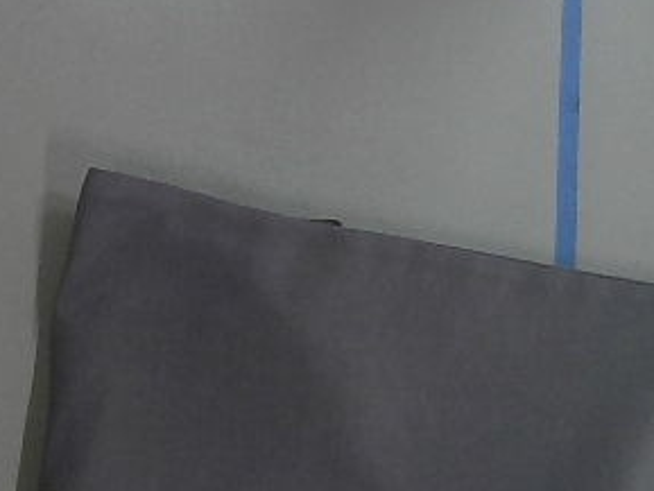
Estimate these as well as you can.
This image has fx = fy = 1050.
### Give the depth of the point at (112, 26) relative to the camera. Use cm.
Around 32cm.

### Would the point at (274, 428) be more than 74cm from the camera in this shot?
No.

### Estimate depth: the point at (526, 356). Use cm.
Around 38cm.

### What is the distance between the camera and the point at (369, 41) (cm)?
Around 37cm.

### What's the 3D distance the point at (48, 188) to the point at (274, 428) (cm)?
Around 10cm.

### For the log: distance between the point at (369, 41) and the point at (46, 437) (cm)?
Around 18cm.

